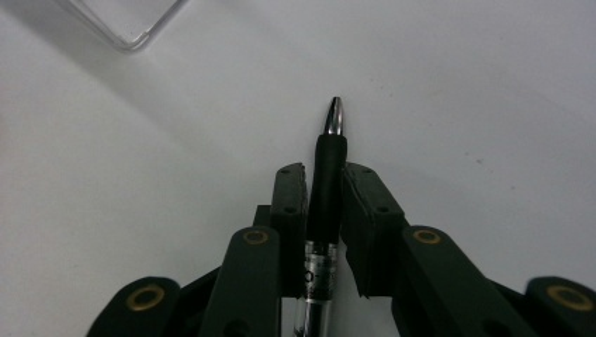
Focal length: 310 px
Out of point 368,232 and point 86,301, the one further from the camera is point 86,301.
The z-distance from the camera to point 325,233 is 9 cm.
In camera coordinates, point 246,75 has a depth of 13 cm.
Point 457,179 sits 11 cm from the camera.
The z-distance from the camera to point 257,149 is 12 cm.
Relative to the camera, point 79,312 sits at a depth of 11 cm.
